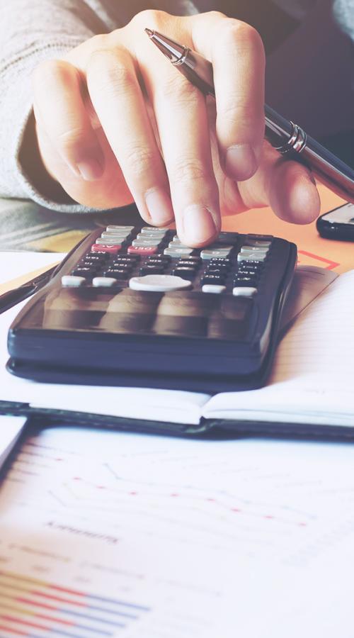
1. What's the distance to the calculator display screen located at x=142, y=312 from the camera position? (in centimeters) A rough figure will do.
29 cm
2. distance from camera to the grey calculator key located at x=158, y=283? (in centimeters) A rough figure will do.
32 cm
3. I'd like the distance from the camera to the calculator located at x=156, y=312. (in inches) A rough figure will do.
12 in
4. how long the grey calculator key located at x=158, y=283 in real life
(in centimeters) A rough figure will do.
2 cm
